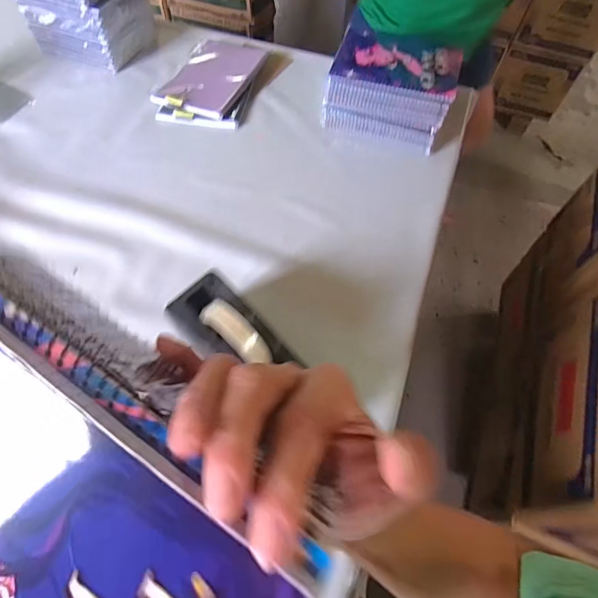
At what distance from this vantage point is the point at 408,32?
806mm

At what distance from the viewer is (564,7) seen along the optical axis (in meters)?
1.351

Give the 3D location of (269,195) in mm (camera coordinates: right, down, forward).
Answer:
(-48, -168, 669)

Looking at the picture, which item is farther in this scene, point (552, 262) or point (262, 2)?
point (262, 2)

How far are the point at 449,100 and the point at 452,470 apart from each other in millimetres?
1000

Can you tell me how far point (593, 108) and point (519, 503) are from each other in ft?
6.239

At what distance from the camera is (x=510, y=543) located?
0.284 meters

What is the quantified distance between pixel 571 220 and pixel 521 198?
749 mm

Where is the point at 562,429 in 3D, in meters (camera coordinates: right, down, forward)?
(0.454, 0.220, 0.770)

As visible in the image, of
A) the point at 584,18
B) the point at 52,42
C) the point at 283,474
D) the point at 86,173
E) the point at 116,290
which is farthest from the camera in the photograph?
the point at 584,18

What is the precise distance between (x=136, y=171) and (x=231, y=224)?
195 millimetres

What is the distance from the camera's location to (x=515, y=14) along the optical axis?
1.444 m

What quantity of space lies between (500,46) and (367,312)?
155.2 centimetres

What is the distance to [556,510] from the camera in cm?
76.9

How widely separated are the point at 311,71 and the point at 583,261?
66.7 cm

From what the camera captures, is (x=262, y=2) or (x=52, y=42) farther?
(x=262, y=2)

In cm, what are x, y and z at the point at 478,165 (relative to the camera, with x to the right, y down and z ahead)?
(70.6, -53.0, 163.4)

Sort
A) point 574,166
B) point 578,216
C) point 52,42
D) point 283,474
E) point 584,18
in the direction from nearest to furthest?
point 283,474 → point 52,42 → point 578,216 → point 584,18 → point 574,166

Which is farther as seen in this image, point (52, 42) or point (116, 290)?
point (52, 42)

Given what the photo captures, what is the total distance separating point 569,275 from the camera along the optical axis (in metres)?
0.902

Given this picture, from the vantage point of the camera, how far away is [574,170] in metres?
1.743

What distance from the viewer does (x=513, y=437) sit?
3.124 feet

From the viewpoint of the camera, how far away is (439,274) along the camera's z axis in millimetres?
1499
